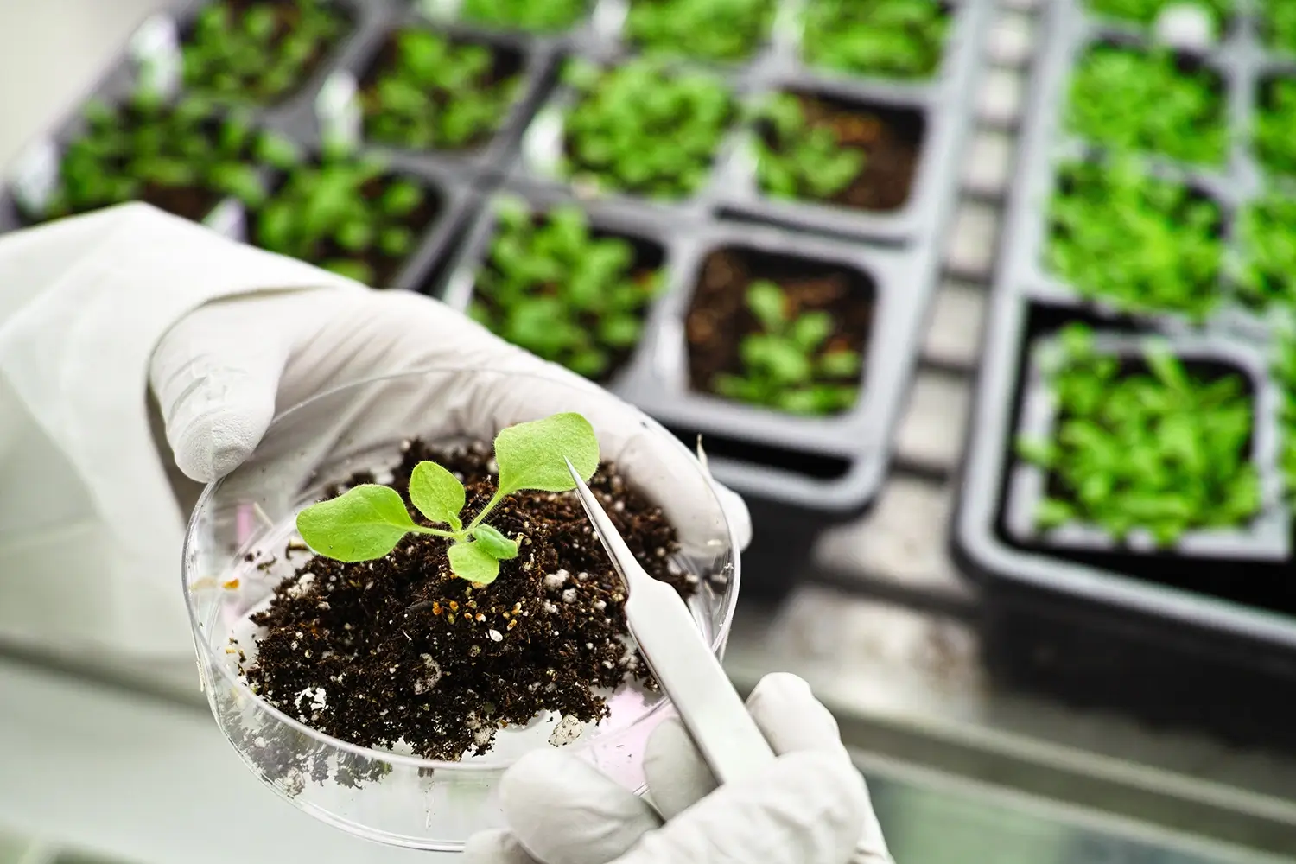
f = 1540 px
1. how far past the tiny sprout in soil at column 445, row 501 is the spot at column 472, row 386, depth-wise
4 cm
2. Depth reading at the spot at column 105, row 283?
33 cm
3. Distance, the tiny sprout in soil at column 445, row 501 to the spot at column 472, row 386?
4 cm
